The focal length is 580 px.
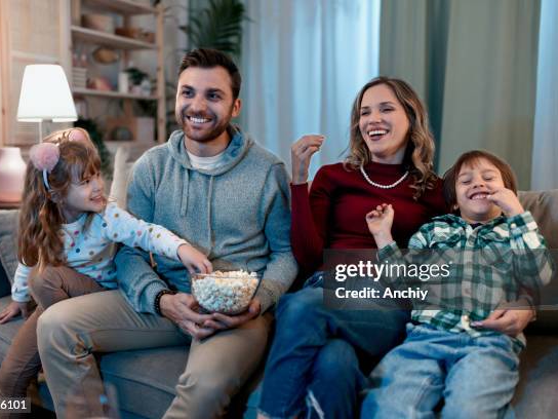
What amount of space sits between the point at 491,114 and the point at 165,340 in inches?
81.9

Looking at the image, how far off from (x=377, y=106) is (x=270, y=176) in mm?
363

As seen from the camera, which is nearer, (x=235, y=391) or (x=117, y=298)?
(x=235, y=391)

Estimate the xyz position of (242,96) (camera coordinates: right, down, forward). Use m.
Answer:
(-0.25, -0.76, 3.90)

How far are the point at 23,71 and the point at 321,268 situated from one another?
6.73ft

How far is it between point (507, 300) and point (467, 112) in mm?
1783

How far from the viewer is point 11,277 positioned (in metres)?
1.81

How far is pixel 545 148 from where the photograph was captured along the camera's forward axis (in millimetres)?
2821

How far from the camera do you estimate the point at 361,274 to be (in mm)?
1477

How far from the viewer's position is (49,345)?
139 centimetres

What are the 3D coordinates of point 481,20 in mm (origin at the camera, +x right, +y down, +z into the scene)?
(983, -918, 2838)

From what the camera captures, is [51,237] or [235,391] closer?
[235,391]

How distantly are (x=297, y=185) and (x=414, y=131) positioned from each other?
0.40 metres

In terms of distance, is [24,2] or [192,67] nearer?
[192,67]

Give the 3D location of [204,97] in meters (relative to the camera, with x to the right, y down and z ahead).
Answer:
(-0.21, -0.31, 1.60)

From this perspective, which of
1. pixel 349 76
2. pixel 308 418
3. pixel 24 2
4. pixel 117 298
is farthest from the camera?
pixel 349 76

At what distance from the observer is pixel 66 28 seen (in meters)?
3.11

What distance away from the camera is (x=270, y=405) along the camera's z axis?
1.19 metres

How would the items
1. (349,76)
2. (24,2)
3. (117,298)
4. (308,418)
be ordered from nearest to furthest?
(308,418) < (117,298) < (24,2) < (349,76)

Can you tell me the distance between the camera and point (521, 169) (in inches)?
112

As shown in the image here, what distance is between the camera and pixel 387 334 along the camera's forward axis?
52.7 inches

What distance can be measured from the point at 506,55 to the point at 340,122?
1.04m

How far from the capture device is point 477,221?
1.45 meters
